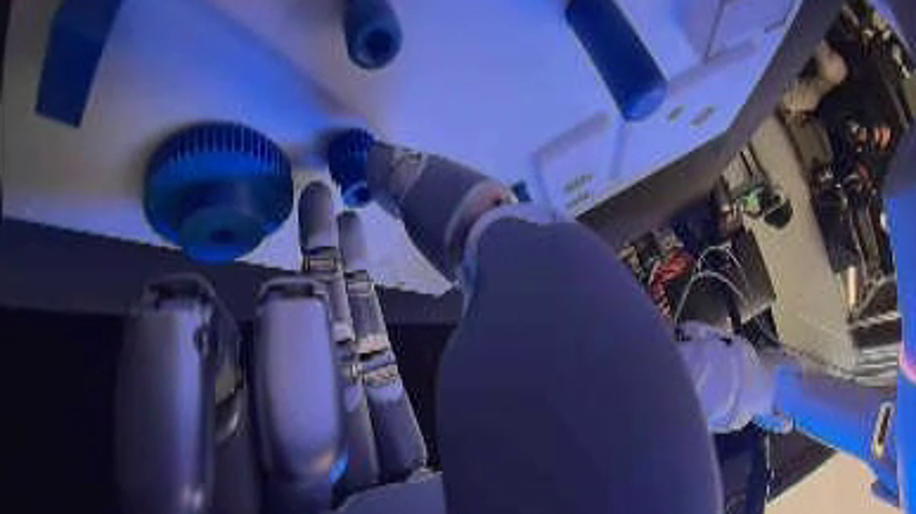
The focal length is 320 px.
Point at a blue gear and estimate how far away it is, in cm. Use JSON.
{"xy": [218, 188], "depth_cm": 9.5}
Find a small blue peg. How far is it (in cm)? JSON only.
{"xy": [356, 162], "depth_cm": 11.7}
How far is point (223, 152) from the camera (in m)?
0.089
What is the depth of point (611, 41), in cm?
7.4
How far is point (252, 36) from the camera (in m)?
0.065
